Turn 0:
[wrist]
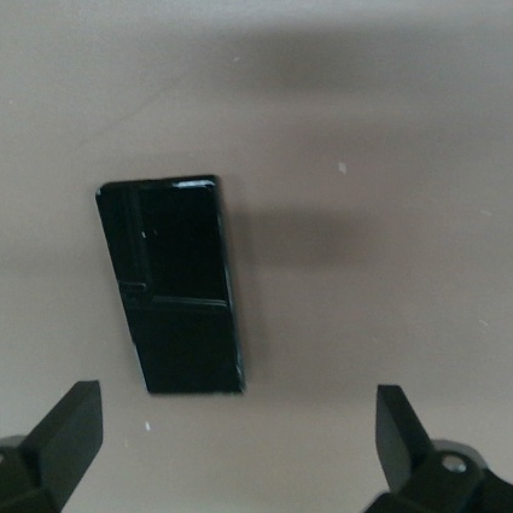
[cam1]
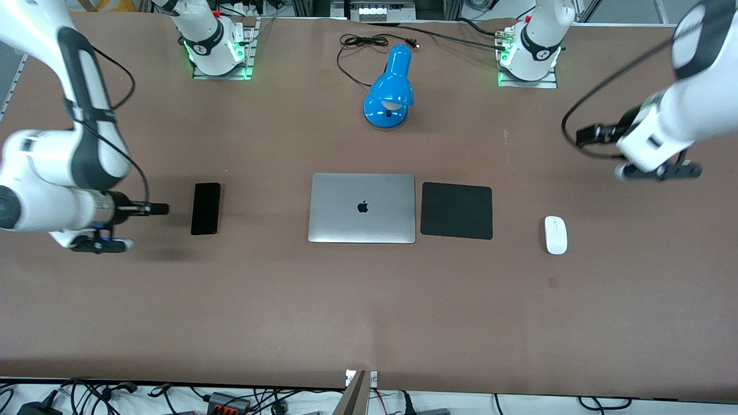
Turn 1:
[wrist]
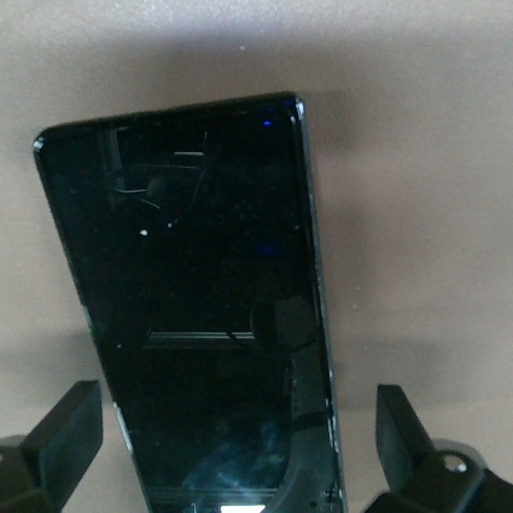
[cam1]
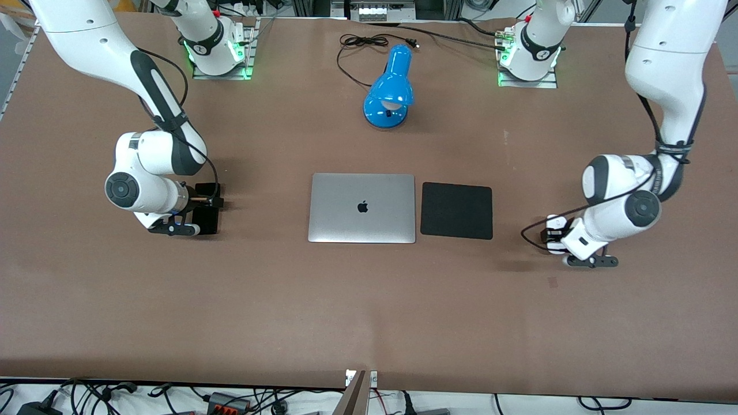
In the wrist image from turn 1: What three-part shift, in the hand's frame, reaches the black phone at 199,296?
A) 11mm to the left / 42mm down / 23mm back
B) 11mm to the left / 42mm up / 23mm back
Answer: B
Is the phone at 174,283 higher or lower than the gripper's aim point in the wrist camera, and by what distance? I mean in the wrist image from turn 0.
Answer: 8mm up
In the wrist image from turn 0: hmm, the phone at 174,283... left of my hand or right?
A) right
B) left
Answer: B
